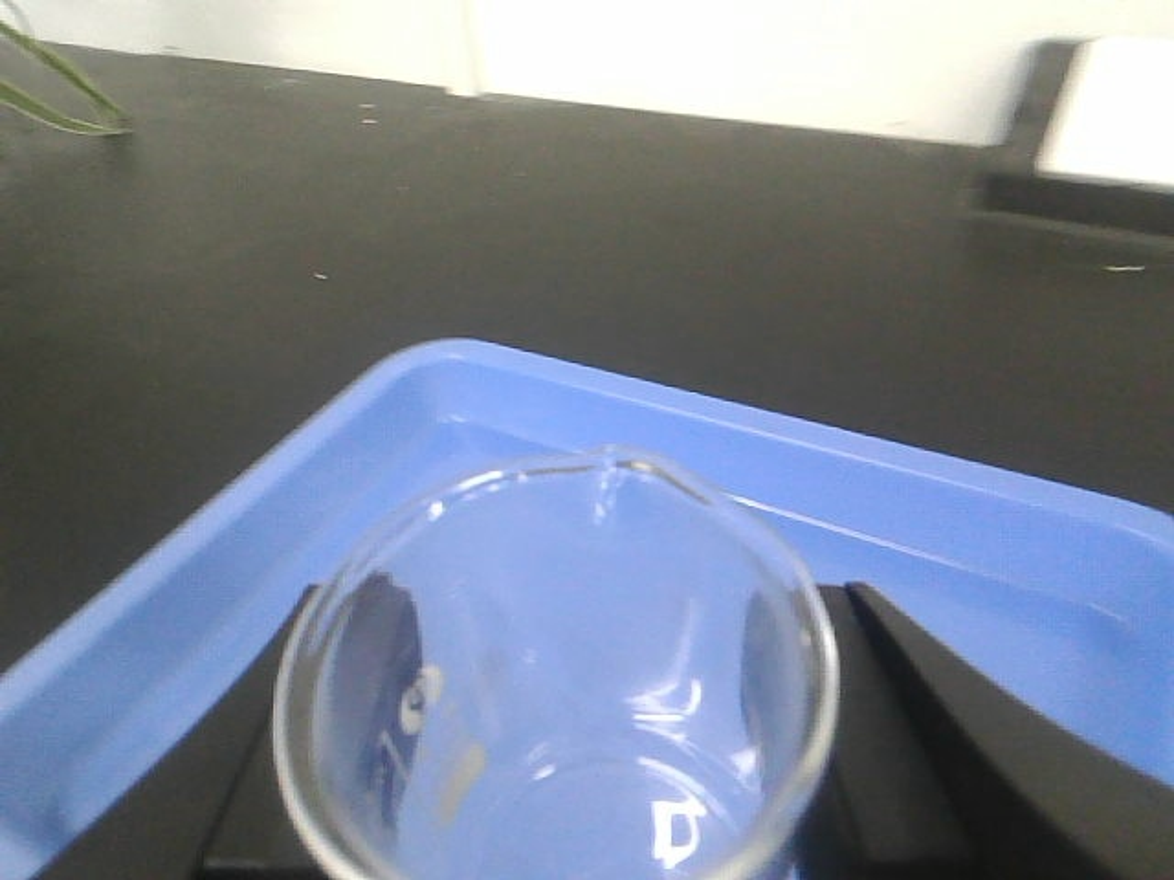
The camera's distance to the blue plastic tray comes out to 309 millimeters.
